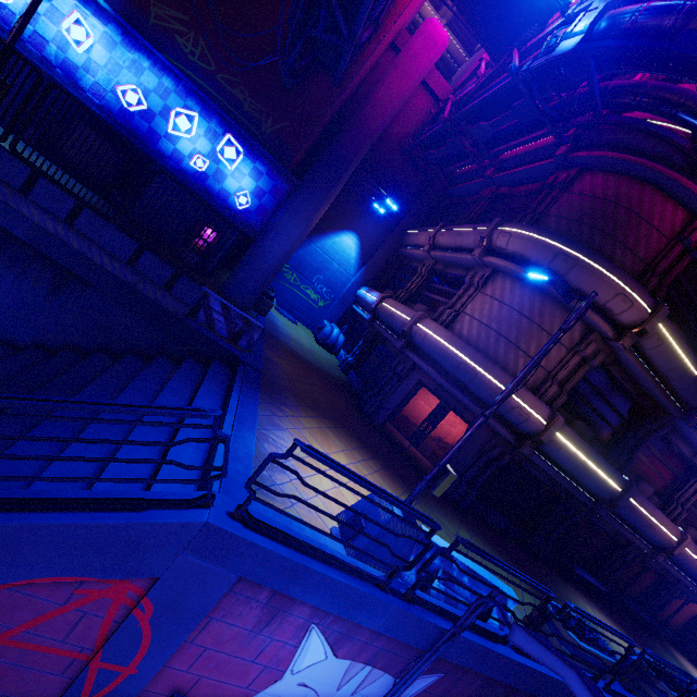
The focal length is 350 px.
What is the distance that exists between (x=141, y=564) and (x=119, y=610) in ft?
2.47

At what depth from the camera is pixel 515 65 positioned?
11078 millimetres

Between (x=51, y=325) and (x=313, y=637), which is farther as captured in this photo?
(x=51, y=325)

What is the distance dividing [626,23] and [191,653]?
16.0 m

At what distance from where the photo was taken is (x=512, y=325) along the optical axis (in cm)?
1226

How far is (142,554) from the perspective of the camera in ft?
12.7

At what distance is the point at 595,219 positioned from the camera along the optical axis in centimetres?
1188

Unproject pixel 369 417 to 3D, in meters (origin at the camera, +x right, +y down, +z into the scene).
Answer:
(0.87, 2.82, 14.20)

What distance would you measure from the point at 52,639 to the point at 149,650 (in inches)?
41.8

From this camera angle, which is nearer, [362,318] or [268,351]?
[268,351]

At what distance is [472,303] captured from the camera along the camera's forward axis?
44.3 feet

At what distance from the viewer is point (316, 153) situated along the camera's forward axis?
67.1ft

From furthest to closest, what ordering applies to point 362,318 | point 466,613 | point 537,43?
point 362,318 → point 537,43 → point 466,613

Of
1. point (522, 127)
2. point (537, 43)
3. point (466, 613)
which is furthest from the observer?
point (522, 127)

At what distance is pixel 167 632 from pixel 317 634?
2144 mm

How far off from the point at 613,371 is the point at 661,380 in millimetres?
1527

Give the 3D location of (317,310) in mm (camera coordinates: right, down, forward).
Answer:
(-2069, -2505, 23234)

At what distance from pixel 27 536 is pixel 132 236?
7.24 meters

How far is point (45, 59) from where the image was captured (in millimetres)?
12016

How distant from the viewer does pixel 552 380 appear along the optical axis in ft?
39.2

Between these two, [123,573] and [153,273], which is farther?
[153,273]

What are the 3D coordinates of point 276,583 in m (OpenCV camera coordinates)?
(-0.91, 2.95, 4.38)

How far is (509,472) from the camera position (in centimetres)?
1342
